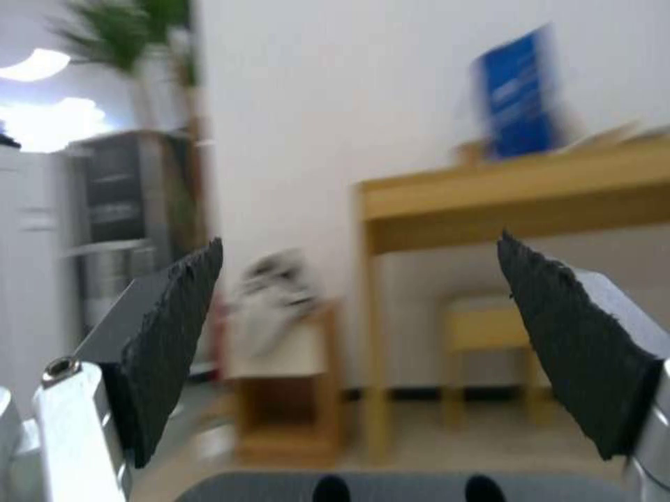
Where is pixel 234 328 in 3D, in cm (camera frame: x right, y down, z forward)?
(-40.0, 23.3, 132.8)

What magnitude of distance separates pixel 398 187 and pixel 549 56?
85.8 centimetres

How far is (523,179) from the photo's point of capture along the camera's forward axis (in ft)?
3.769

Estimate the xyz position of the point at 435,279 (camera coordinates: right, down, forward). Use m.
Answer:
(0.478, 0.107, 1.629)

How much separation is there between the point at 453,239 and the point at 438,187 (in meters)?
0.365

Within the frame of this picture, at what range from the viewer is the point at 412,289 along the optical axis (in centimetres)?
166.1

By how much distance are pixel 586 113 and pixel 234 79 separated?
172.0cm

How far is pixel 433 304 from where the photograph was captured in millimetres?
1636

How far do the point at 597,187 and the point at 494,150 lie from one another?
1.066ft

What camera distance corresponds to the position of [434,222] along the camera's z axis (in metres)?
1.525

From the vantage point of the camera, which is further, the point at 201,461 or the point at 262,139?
the point at 262,139

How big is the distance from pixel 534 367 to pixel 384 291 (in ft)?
2.236

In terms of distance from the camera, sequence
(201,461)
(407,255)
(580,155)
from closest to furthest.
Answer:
(580,155) → (201,461) → (407,255)

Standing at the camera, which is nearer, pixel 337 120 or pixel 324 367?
pixel 324 367

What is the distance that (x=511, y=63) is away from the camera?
1194mm

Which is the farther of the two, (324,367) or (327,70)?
(327,70)

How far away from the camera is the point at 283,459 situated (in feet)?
4.281

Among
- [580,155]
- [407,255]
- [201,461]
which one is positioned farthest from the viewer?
[407,255]

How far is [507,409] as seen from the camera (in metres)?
1.490

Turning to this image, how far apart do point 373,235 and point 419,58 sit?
2.255 feet

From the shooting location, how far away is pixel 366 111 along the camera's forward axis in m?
1.699

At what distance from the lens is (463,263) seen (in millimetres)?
1596

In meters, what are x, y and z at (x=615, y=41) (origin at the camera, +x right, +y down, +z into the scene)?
(1.161, -0.650, 1.410)
